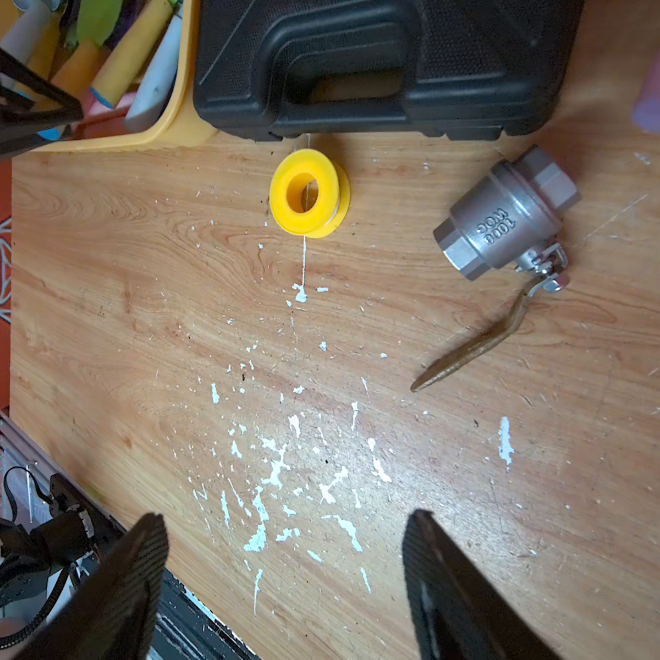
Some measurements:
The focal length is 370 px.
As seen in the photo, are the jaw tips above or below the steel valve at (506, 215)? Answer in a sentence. In the photo, the jaw tips are below the steel valve at (506, 215).
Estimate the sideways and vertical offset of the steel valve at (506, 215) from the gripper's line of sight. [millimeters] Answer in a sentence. It needs 112 mm to the right and 49 mm up.
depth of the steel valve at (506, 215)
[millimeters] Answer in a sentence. It's about 190 mm away.
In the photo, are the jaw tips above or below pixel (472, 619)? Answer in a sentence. In the photo, the jaw tips are above pixel (472, 619).
